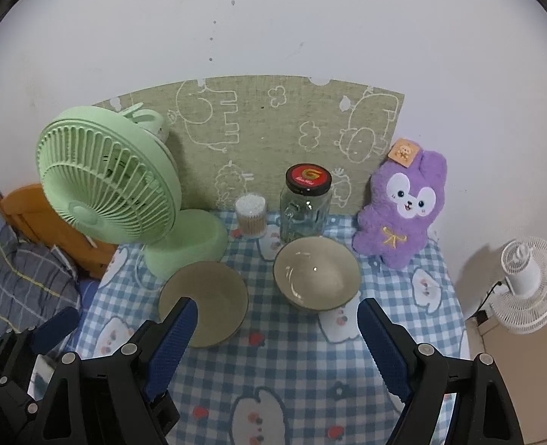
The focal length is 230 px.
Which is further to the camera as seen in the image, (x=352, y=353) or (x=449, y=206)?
(x=449, y=206)

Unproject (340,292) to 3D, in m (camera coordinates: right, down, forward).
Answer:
(0.099, 0.102, 0.324)

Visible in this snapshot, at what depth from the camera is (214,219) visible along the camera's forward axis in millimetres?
459

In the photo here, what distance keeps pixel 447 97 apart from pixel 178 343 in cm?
46.5

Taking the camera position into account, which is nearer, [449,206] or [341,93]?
[341,93]

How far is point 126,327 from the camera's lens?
309 millimetres

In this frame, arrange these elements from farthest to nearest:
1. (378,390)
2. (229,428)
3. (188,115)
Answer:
(188,115) > (378,390) > (229,428)

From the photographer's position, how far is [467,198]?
407 mm

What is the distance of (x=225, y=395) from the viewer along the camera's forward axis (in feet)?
0.823

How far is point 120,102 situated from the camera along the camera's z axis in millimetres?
325

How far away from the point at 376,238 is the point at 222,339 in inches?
11.50

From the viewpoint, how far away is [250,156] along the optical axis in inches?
16.07

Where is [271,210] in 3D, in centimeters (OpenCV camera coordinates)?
(-0.3, -2.5, 49.5)

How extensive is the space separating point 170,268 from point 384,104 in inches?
17.81

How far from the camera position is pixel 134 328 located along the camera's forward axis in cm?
31.0

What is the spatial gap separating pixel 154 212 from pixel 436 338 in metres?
0.458

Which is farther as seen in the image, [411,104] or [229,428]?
[411,104]

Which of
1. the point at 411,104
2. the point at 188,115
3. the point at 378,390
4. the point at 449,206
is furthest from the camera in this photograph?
the point at 449,206

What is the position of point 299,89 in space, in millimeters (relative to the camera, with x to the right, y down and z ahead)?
(39, -203, 314)

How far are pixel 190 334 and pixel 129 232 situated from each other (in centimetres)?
18.8

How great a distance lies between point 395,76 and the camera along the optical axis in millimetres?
273

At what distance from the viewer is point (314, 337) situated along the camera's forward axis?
12.36 inches

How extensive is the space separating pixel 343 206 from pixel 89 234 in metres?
0.456
